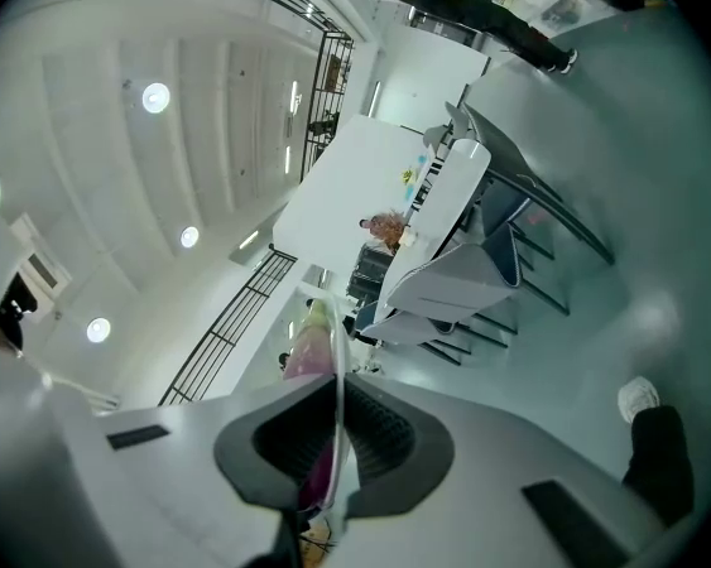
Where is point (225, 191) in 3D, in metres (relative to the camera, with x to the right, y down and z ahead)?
(-4.377, -3.185, 5.307)

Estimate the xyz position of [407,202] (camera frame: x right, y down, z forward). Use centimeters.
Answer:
(60.2, -93.6, 208.1)

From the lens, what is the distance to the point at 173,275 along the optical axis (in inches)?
167.45

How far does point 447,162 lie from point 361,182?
3.071 meters

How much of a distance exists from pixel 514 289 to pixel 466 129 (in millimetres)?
1691

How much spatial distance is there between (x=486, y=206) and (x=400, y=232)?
541 millimetres

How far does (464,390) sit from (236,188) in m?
7.955

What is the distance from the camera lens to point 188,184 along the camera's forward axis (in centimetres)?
384.7

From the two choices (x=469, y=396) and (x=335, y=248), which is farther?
(x=335, y=248)

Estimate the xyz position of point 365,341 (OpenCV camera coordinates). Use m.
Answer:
(0.213, 1.181, 3.833)

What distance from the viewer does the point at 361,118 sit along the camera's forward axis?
2.850 meters

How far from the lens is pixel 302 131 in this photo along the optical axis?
197.63 inches

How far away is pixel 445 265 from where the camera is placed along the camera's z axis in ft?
1.904

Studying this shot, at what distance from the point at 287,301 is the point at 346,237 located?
2.334 meters

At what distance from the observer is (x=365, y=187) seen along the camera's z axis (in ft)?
12.159

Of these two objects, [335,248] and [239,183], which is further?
[239,183]

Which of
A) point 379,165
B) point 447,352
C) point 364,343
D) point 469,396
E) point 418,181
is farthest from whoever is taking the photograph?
point 364,343

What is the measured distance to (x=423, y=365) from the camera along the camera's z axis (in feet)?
6.256

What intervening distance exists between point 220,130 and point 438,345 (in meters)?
6.856

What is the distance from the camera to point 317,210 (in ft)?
14.439

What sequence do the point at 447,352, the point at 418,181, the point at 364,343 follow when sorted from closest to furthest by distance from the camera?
1. the point at 447,352
2. the point at 418,181
3. the point at 364,343

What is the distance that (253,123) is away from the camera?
443.9 cm
